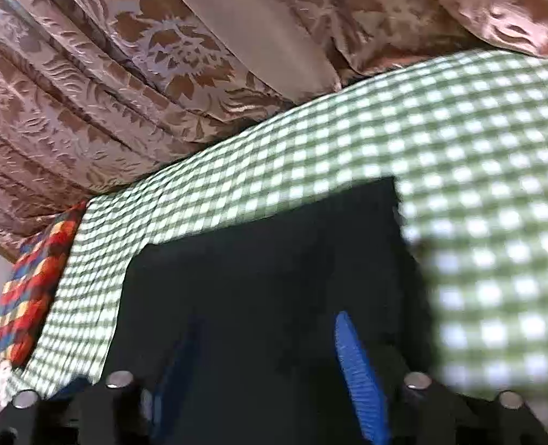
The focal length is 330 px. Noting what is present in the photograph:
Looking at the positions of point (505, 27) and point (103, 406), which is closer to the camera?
point (103, 406)

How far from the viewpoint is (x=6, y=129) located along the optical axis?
48.7 centimetres

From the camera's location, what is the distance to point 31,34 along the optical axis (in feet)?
1.106

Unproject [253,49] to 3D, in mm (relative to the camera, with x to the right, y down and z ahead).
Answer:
(-25, -222, 384)

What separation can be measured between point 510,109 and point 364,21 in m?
0.210

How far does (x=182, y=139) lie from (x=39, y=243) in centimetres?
54.5

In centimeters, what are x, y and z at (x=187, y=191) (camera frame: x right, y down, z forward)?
(-13.0, -4.8, 49.0)

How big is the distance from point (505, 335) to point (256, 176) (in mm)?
324

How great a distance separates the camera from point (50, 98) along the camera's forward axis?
454 millimetres

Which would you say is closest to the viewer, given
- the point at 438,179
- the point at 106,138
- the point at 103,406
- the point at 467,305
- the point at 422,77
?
the point at 103,406

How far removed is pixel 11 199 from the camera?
72.2 centimetres

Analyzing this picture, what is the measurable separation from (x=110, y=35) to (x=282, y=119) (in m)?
0.271

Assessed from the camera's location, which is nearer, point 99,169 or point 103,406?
point 103,406

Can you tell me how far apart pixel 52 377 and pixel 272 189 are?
47.5 centimetres

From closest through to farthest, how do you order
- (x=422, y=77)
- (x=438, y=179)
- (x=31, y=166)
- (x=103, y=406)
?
(x=103, y=406) < (x=438, y=179) < (x=422, y=77) < (x=31, y=166)

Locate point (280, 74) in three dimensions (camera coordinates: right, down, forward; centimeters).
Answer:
(1.0, -20.2, 42.2)

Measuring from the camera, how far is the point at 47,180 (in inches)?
26.73

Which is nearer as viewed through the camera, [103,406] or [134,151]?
[103,406]

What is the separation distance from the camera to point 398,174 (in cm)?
28.9

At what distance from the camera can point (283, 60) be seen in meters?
0.399

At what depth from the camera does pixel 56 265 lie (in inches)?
24.14

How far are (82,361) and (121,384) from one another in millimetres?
436

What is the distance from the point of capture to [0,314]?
2.235ft
